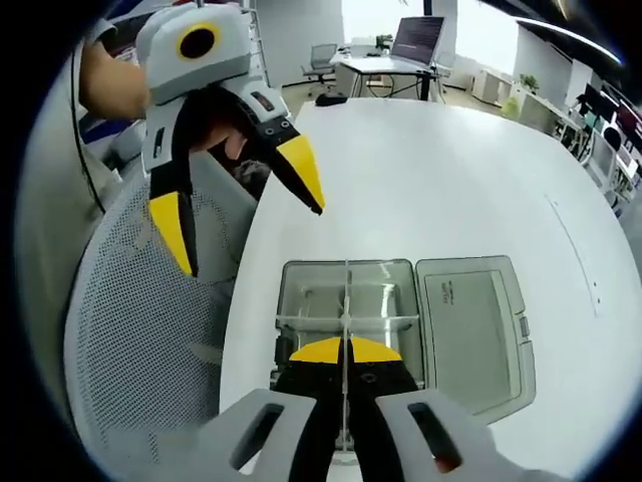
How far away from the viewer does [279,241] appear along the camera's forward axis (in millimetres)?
264

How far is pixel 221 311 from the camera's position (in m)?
0.242

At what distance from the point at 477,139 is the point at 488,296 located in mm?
442

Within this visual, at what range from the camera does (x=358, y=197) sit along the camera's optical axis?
0.972 ft

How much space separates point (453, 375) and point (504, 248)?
0.627 ft

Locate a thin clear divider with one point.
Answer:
(346,286)

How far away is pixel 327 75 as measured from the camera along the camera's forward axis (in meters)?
3.173

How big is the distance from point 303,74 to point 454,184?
380.1 cm

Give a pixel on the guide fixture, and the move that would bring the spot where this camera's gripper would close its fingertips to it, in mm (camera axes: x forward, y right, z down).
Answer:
(306, 296), offset (91, -43, 0)

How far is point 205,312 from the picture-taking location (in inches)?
8.83

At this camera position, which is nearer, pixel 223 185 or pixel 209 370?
pixel 209 370

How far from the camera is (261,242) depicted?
10.49 inches

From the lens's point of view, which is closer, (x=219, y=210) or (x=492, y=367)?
(x=492, y=367)

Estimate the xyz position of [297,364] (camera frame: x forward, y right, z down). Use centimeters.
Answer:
(7.8, -1.6, 5.0)

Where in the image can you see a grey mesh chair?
(140, 351)

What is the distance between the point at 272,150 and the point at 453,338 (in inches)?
7.96

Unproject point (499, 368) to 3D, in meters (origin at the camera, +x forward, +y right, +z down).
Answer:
(0.130, 0.153, 0.116)

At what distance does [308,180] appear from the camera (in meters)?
0.117

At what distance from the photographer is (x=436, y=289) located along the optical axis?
178 mm
